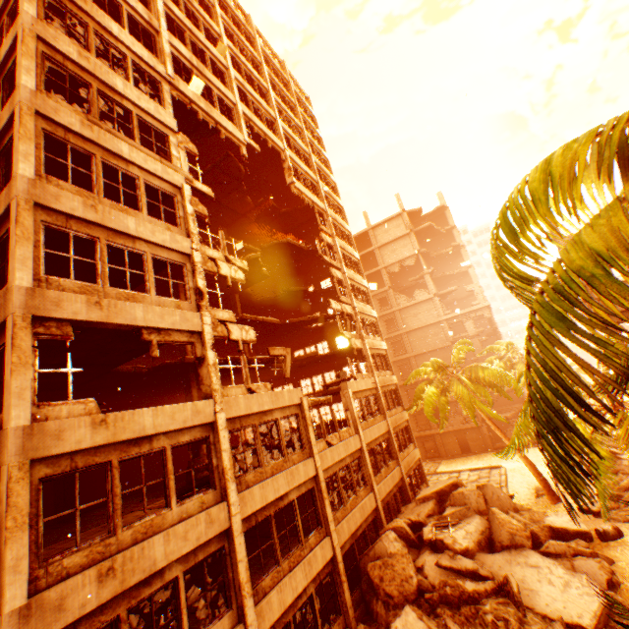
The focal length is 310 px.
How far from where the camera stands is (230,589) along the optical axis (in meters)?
8.70

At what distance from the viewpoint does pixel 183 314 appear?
10406mm

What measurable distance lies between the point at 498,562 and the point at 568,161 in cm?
1601

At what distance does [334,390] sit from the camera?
756 inches

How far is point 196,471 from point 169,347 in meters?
11.9

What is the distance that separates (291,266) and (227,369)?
12.4m

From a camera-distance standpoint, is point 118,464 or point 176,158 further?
point 176,158

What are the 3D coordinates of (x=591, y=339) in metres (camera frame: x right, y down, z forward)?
(2.29, 0.21, 2.60)

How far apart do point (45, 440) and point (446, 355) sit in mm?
37995

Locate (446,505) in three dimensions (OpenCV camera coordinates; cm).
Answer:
(712, 1029, 1694)

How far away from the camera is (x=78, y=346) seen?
33.3ft

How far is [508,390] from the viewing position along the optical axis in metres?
35.6

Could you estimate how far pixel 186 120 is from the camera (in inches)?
652

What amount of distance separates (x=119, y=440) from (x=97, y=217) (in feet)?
20.3

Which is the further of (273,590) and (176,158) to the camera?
(176,158)

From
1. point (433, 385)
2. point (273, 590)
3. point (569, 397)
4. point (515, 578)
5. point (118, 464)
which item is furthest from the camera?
point (433, 385)

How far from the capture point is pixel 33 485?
612 cm

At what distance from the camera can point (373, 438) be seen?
19.4m

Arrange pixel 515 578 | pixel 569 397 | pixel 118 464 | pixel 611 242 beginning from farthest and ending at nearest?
pixel 515 578 → pixel 118 464 → pixel 569 397 → pixel 611 242

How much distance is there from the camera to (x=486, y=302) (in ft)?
118

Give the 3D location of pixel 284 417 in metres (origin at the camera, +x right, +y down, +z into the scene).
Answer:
(-1.26, 4.32, 13.23)

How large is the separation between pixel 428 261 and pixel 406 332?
11.8m

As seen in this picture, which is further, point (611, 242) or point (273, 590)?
point (273, 590)
